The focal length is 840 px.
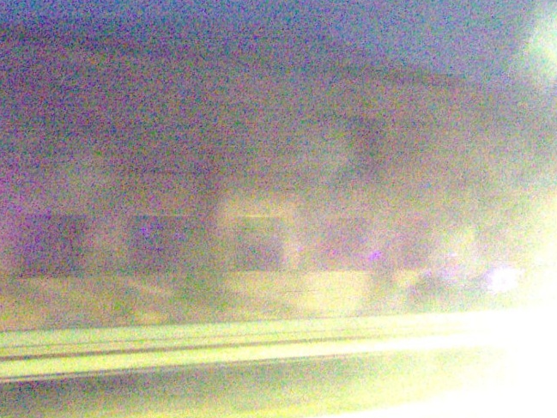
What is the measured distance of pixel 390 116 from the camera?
44.5 metres

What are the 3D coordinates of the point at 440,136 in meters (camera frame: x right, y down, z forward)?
(8.68, -3.72, 46.44)

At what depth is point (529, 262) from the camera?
149 ft

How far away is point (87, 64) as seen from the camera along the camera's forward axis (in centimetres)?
3572

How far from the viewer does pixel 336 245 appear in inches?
1702

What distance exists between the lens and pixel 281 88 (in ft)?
134

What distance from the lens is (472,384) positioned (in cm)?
857

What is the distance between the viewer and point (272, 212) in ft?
134

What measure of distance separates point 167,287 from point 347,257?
32.4ft

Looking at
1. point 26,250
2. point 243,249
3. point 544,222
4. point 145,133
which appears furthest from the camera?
point 544,222

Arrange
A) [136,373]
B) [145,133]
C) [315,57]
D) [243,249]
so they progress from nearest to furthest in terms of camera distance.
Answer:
[136,373]
[145,133]
[243,249]
[315,57]

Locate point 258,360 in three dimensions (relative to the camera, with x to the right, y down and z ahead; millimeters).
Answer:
(-164, 1174, 6826)

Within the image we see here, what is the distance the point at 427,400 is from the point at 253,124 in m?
33.0

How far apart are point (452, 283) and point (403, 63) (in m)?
11.4

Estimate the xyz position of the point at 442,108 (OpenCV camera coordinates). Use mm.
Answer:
(8736, -5154, 46321)

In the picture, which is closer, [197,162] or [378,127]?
[197,162]

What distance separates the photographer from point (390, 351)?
7.68 meters

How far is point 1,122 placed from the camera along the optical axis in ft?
111

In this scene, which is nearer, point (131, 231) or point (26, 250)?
point (26, 250)

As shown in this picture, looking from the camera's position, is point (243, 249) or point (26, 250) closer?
point (26, 250)

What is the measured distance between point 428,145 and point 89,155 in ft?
61.8

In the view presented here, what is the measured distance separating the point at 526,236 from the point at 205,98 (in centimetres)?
2167

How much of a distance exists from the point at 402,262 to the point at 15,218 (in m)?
20.6
